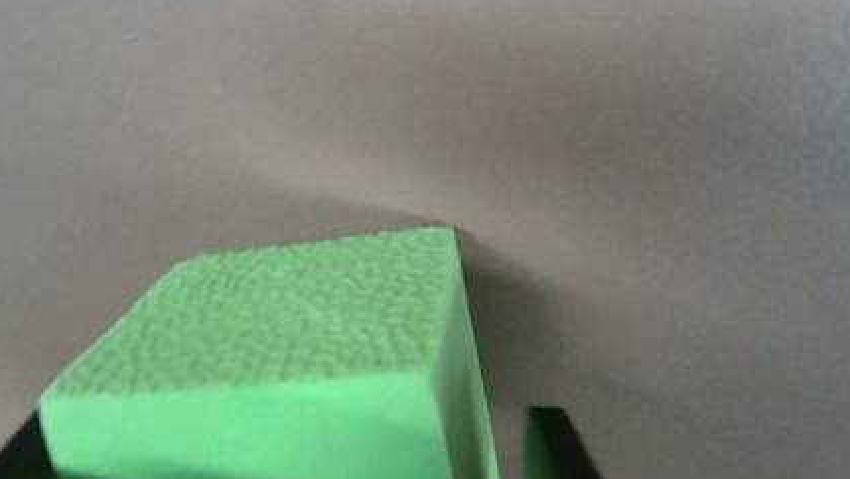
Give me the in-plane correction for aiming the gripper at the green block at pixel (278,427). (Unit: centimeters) 0.0 left and 2.8 up
